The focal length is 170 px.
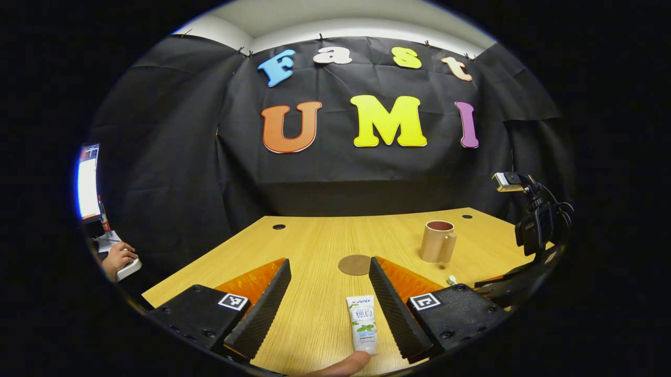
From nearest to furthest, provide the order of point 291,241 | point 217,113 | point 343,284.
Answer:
point 343,284 → point 291,241 → point 217,113

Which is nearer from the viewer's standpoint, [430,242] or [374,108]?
[430,242]

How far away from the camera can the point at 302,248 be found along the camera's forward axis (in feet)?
1.446

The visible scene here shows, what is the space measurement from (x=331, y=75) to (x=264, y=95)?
14.34 inches

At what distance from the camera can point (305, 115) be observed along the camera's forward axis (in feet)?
2.255

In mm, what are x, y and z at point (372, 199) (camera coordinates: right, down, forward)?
(175, 39, 718)

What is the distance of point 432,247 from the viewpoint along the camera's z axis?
30.7cm

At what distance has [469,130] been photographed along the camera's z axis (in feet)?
1.934

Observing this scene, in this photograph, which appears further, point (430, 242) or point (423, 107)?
point (423, 107)

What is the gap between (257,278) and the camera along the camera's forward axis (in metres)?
0.102

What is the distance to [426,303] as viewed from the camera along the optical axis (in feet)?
0.198

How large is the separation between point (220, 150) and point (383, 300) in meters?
0.872

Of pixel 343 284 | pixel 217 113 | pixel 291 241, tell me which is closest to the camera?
pixel 343 284

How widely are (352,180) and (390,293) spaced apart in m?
0.637

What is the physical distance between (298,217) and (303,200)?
9.7cm

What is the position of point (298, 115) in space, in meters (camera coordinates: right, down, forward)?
(-0.159, -0.397, 0.688)

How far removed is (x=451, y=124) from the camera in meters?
0.618

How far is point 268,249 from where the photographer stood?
426 millimetres

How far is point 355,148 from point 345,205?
283 mm

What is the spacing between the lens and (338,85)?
2.189 ft

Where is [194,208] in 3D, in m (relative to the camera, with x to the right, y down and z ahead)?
(-0.603, 0.080, 0.541)

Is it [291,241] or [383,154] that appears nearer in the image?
[291,241]

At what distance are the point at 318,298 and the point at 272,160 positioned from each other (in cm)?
64.3
